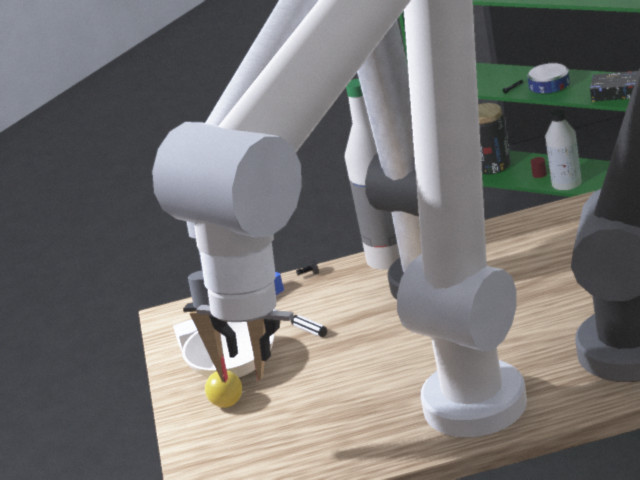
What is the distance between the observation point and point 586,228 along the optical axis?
1871mm

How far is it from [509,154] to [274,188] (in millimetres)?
1857

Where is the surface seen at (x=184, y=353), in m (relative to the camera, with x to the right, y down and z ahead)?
(-0.194, 0.163, 2.133)

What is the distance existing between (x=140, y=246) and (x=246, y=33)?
1.59 meters

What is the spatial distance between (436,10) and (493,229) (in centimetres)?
71.6

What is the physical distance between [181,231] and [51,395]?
0.80 metres

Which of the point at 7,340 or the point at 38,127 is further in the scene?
the point at 38,127

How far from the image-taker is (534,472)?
9.991 feet

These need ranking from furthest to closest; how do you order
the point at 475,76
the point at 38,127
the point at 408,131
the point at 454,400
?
the point at 38,127
the point at 408,131
the point at 454,400
the point at 475,76

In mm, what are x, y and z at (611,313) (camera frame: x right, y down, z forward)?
(377, 95, 1924)

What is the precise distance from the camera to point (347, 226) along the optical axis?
4125 mm

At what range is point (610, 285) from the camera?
1.88 metres

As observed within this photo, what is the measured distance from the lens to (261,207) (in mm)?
1483

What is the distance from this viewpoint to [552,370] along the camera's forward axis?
1994mm

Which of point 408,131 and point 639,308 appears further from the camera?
point 408,131

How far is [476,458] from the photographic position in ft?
6.14

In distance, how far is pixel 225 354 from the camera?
2.18 metres
